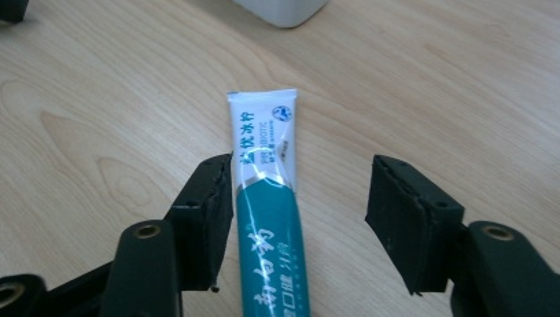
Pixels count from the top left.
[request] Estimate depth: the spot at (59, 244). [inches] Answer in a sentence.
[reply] The spot at (59, 244) sits about 6.3 inches away.
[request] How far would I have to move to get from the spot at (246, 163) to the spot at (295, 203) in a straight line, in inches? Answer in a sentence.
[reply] It comes to 1.4 inches.
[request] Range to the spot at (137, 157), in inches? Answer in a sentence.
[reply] I'd say 7.3 inches.
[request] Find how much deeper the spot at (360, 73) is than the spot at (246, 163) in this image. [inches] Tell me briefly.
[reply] Close to 2.2 inches.
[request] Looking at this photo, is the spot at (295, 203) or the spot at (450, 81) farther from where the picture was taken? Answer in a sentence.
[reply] The spot at (450, 81) is the farther one.
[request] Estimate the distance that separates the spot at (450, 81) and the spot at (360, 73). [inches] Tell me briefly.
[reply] Best guess: 2.7 inches.
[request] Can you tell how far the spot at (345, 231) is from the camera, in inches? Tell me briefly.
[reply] Depth: 6.8 inches.
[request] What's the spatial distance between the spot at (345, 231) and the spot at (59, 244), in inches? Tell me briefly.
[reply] Roughly 6.3 inches.
